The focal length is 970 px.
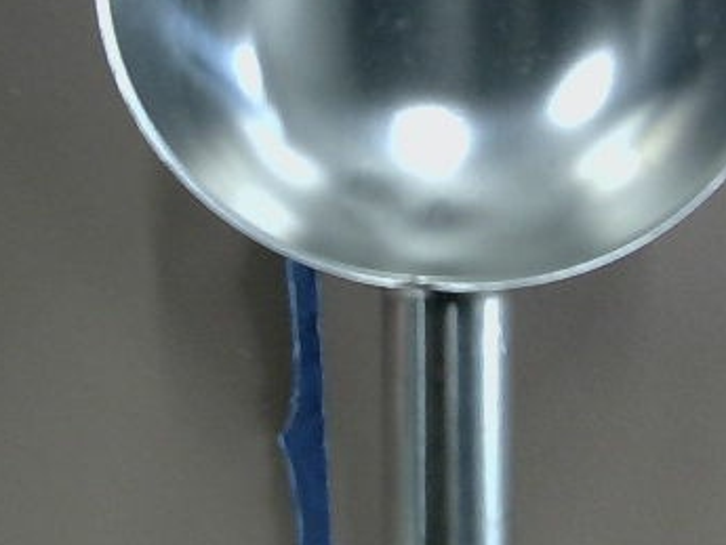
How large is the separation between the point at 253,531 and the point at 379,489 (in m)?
0.03

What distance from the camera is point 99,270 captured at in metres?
0.20

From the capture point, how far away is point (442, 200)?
0.14 metres

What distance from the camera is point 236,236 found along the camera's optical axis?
0.651 feet

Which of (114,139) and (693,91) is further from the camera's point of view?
(114,139)

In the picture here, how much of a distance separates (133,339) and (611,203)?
10.5cm

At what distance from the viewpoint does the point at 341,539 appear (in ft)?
0.67

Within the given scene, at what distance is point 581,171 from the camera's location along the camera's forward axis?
0.14 metres

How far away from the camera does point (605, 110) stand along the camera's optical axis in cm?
14.7

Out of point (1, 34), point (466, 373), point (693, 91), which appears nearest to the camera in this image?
point (466, 373)

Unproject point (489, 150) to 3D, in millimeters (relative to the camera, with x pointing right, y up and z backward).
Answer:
(19, 18, -145)

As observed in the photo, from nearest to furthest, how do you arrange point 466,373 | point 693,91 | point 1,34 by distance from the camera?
1. point 466,373
2. point 693,91
3. point 1,34

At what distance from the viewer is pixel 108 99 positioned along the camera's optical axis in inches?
7.73

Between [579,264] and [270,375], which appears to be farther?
[270,375]

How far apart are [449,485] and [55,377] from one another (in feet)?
0.36

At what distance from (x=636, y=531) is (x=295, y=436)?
7.2 cm

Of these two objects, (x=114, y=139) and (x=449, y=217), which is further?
(x=114, y=139)

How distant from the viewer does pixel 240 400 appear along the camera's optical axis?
0.664ft

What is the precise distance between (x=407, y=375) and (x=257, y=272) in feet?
0.26

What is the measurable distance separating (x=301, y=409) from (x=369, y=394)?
1.4cm

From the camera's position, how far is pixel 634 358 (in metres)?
0.20

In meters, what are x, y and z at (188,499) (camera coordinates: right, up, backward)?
(-0.036, -0.047, -0.205)

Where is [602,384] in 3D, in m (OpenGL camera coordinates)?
(0.048, -0.022, -0.199)
